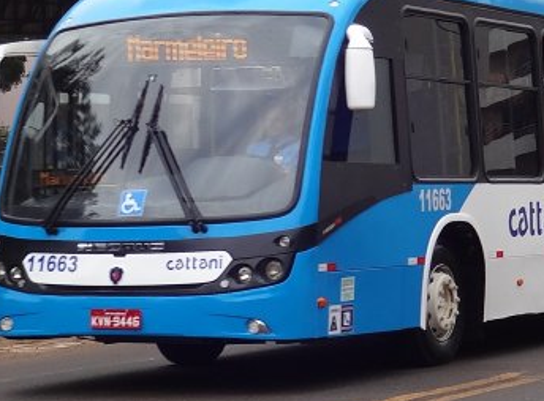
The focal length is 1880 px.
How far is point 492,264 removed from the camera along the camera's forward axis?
48.0 ft

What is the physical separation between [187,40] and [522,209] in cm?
371

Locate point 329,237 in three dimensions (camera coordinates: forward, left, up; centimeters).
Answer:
(1245, -38, -25)

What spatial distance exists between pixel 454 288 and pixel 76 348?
472 centimetres

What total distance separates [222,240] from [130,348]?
17.9 ft

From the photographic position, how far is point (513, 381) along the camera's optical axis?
1290 centimetres

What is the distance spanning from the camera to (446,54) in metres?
14.2

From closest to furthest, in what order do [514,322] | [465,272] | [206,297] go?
1. [206,297]
2. [465,272]
3. [514,322]

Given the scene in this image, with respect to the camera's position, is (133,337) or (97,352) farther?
(97,352)

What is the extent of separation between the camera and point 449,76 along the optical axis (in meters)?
14.2

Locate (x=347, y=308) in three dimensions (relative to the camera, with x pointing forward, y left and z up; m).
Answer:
(12.64, -0.50, -0.73)

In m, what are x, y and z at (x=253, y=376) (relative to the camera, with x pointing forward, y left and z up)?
(13.75, 0.13, -1.28)

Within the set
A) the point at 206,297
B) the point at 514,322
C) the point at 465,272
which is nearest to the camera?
the point at 206,297

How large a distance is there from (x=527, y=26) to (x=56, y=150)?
15.0 ft

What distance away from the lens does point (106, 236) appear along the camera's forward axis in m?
12.5

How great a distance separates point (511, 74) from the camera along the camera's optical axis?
50.0 feet

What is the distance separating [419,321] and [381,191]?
107 centimetres

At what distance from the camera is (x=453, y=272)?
14.2 m

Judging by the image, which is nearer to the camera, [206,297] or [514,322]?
[206,297]

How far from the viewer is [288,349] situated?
52.5 feet

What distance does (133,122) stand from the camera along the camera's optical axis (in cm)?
1262

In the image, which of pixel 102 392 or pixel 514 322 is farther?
pixel 514 322

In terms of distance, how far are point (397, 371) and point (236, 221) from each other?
7.33 feet
